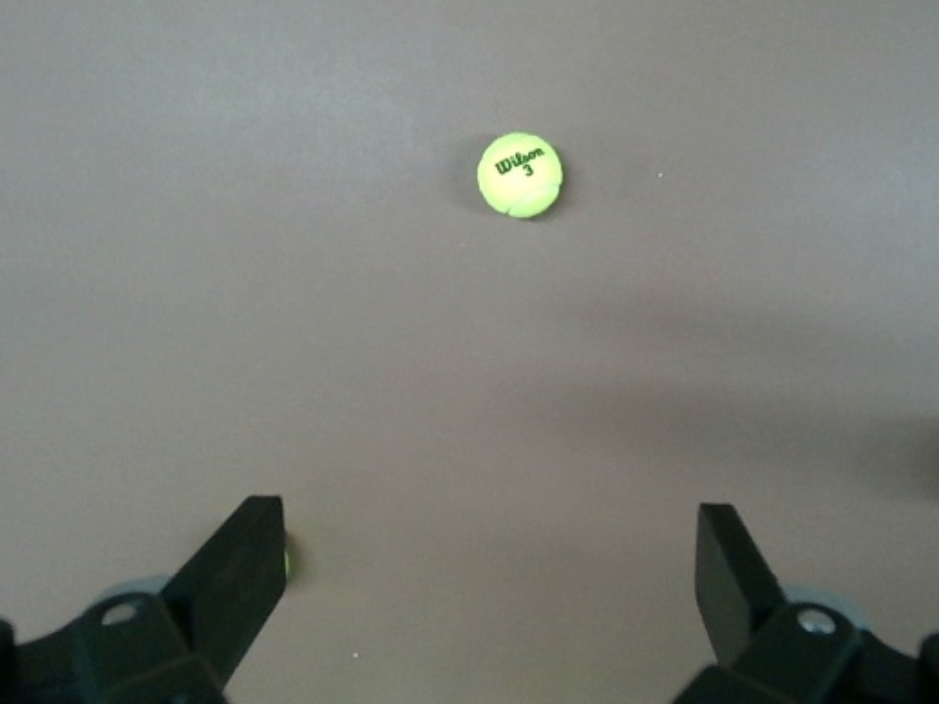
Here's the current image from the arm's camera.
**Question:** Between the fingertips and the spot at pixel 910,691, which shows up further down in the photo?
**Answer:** the spot at pixel 910,691

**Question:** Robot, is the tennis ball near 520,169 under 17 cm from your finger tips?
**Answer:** nope

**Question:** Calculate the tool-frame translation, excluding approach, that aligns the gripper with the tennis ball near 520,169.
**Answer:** left: 0.3 cm / up: 11.3 cm

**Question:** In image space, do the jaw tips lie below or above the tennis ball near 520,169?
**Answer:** below

